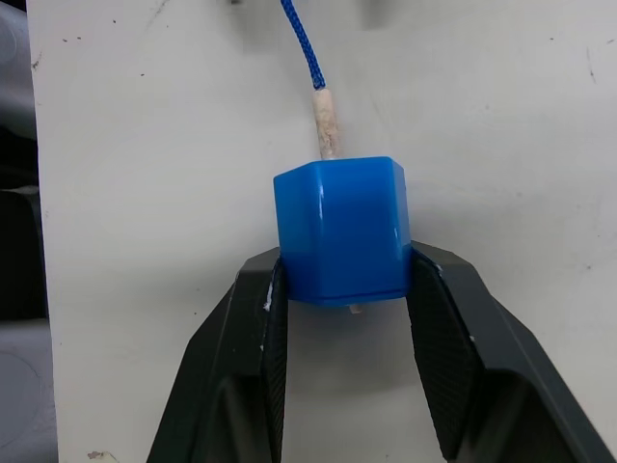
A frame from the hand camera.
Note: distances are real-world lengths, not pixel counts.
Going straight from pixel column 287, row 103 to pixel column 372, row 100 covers one inch.
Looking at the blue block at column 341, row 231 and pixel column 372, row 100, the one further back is pixel column 372, row 100.
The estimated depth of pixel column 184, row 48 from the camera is five inches.
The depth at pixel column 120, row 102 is four inches.
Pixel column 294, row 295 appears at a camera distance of three inches.
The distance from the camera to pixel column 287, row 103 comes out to four inches.
